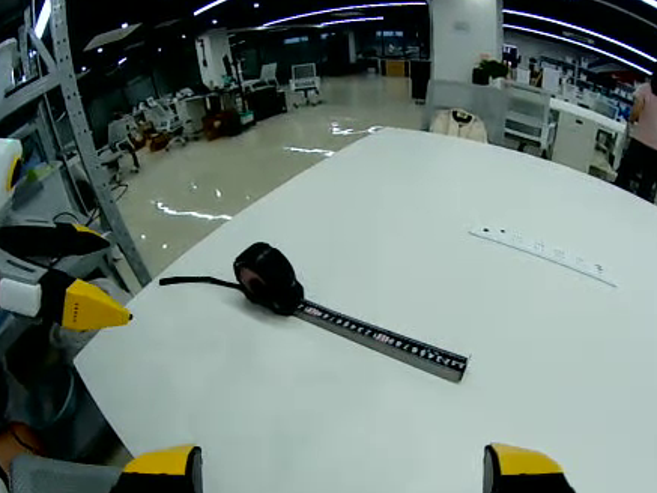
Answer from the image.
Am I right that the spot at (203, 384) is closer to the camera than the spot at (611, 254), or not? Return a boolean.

True

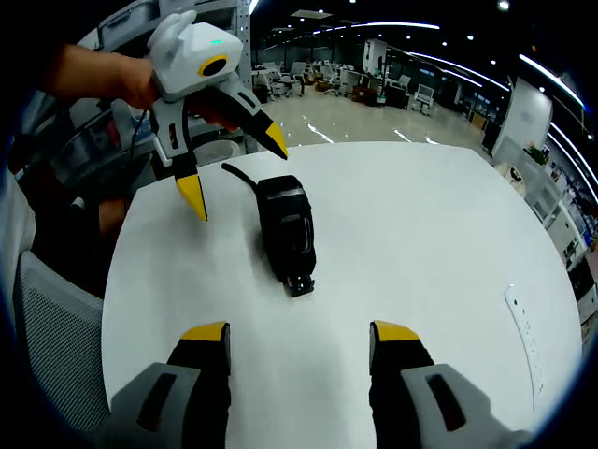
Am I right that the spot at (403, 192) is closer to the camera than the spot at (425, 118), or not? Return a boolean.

True

